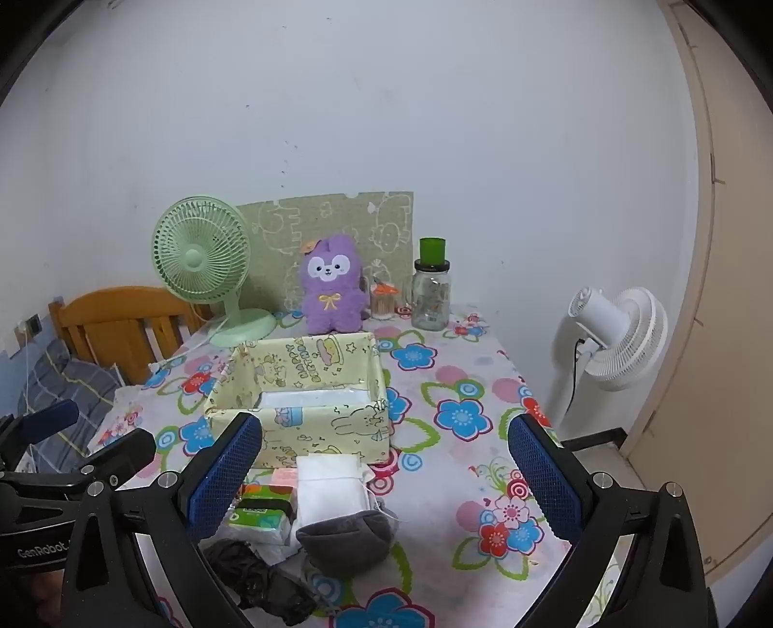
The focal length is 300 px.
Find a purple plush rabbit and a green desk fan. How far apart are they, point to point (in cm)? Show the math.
Purple plush rabbit: pixel (331, 266), depth ≈ 61.2 cm
Green desk fan: pixel (199, 236), depth ≈ 43.8 cm
Offset in the image plane ≈ 22.1 cm
Depth offset = 61.2 - 43.8 = 17.4 cm
Total distance = √(offset in the image plane² + depth offset²) = √(22.1² + 17.4²) = 28.1 cm
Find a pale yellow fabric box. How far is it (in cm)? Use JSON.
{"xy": [342, 361], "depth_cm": 41.6}
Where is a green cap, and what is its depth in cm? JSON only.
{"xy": [430, 247], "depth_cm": 55.8}
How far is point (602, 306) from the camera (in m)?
0.57
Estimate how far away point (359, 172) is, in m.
0.60
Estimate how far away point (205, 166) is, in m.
0.57
